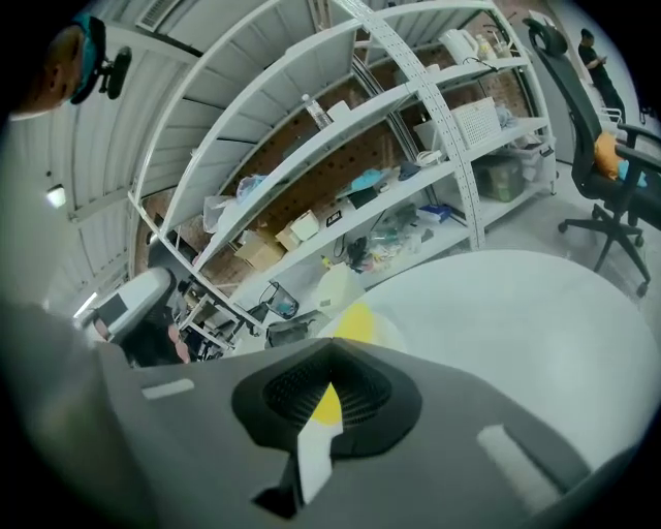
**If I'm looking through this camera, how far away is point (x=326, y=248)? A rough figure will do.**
147cm.

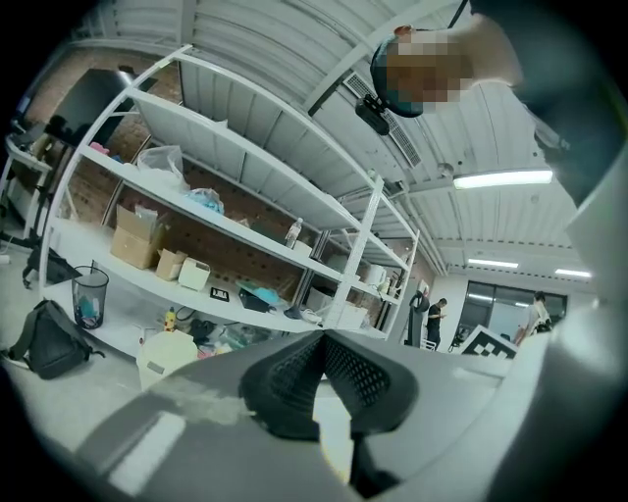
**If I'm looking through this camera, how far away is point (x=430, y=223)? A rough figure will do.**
263cm.

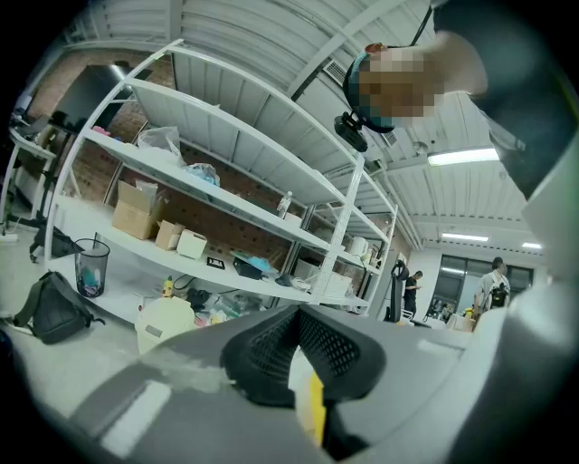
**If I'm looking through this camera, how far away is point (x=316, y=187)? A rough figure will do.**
106cm.

